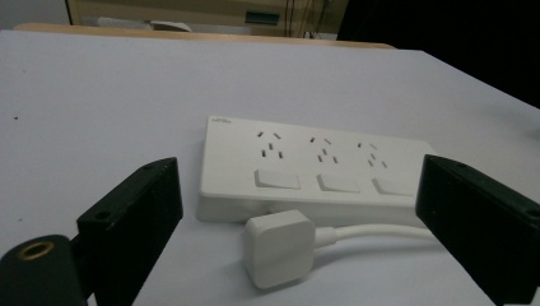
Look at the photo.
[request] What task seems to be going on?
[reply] A gripper seems to be getting ready to handle a white plug or the power strip behind it.
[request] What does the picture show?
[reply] The picture shows a white power strip and a white plug on a pale table, between two black gripper fingers.
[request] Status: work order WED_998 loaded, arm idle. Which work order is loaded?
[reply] Work order WED_998 is loaded.
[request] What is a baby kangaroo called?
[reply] A joey
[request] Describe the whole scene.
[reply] A white power strip with three sets of sockets and three switches lies on a pale tabletop, with a blocky white plug and its cable in front of it. Two black gripper fingers reach in from the left and right. The background is dim, with a light wooden edge and some thin cables near the top.
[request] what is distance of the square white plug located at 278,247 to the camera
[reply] Roughly 14.0 cm.
